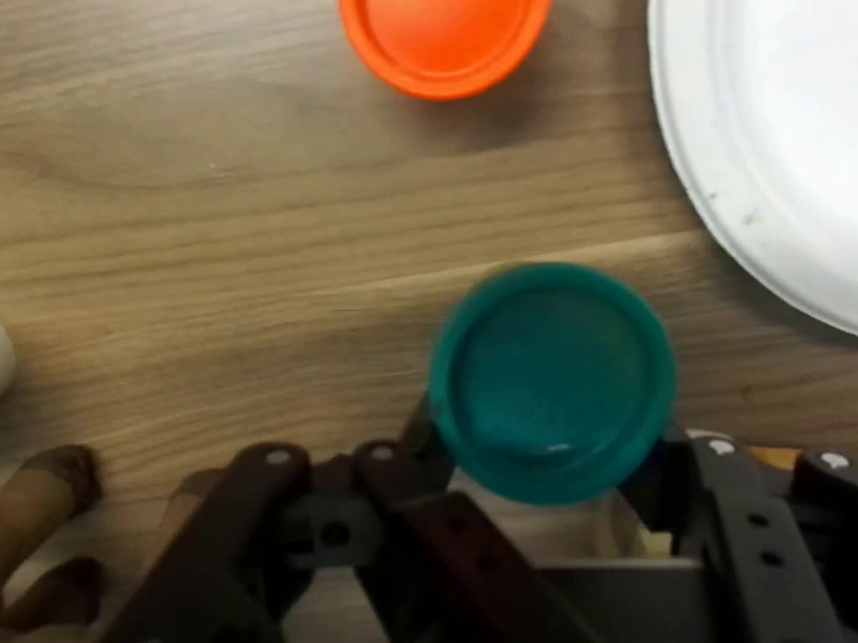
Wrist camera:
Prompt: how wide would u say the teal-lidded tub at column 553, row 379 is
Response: 2.0 in

